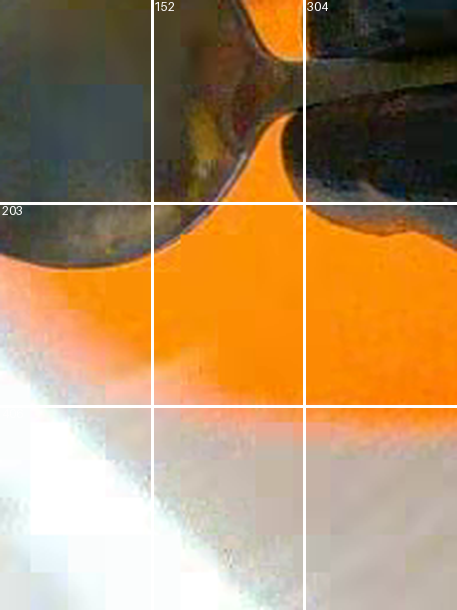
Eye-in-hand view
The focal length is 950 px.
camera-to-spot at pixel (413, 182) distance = 3 in.
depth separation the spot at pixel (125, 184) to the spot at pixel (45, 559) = 8 in.
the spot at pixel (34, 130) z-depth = 4 in.
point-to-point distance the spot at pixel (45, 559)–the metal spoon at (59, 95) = 10 in.
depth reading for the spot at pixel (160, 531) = 11 in.
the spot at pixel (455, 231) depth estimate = 3 in.
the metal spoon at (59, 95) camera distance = 4 in.
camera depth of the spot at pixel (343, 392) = 7 in.
